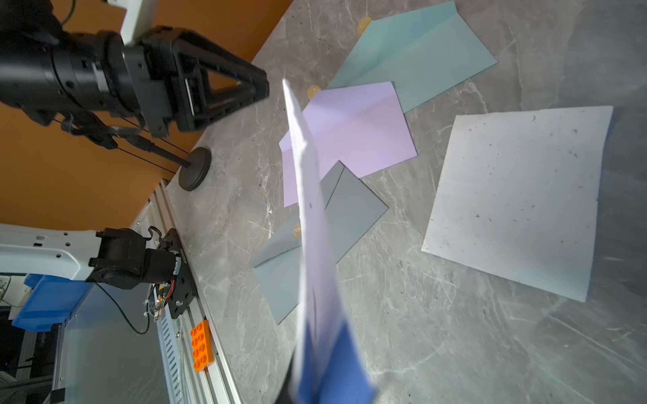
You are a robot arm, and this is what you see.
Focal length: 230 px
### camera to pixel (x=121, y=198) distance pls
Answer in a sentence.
Pixel (x=121, y=198) has a depth from the camera of 65.7 centimeters.

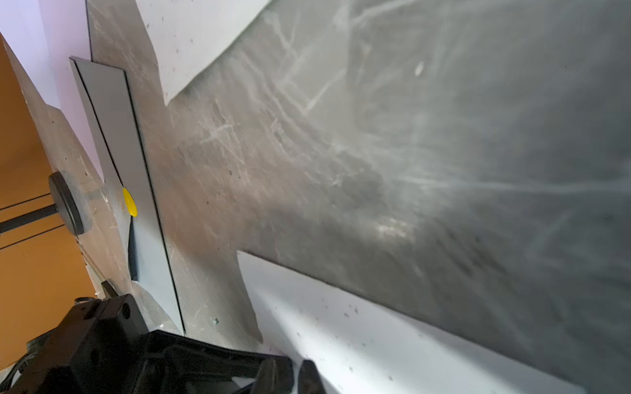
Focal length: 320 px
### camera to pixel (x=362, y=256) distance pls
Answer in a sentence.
Pixel (x=362, y=256) has a depth from the camera of 10.8 centimeters.

